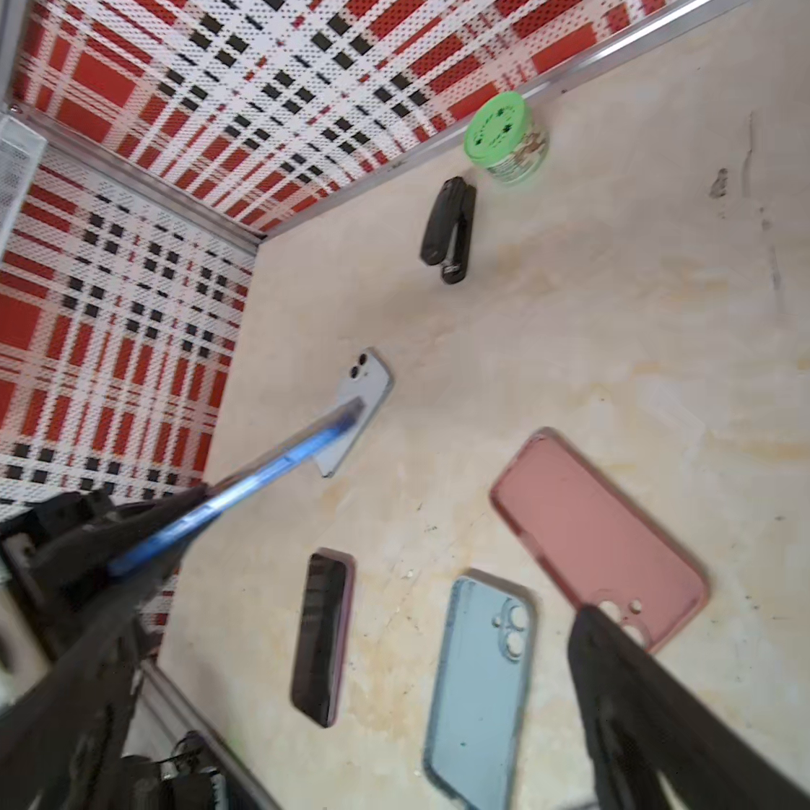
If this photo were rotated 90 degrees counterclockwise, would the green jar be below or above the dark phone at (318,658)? above
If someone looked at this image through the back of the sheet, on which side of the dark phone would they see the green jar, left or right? left
